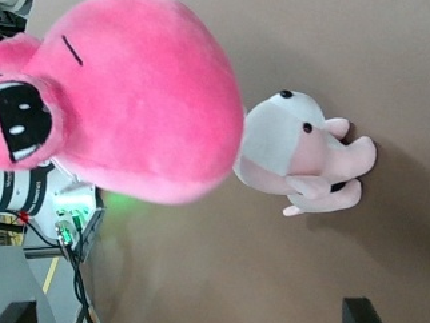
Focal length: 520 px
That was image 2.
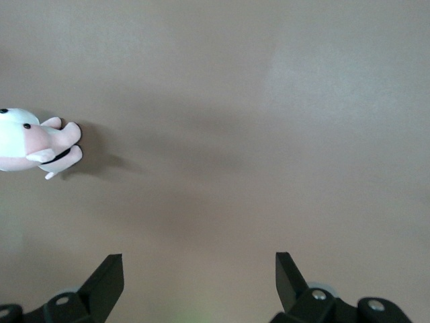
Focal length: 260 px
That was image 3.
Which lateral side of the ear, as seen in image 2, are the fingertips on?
left
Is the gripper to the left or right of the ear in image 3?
right
